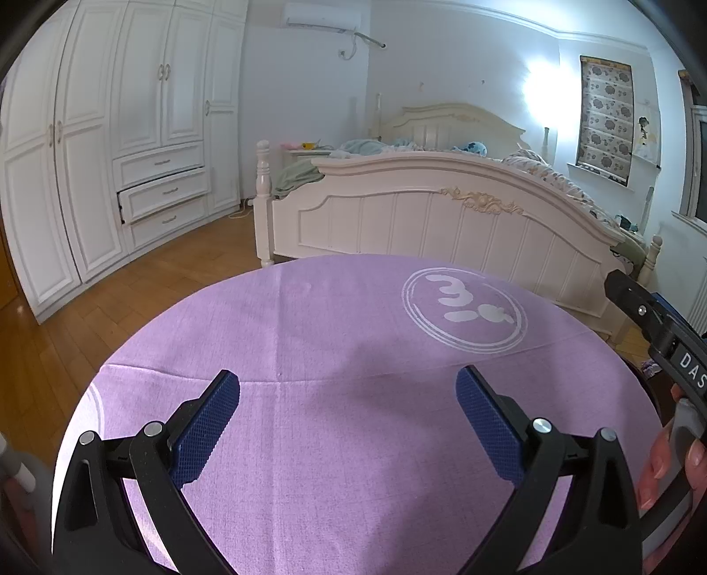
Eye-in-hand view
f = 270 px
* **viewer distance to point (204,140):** 6 ft
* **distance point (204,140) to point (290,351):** 8 ft
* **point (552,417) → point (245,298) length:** 1 ft
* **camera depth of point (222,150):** 7 ft
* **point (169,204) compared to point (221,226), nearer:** point (169,204)
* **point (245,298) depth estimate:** 1 ft
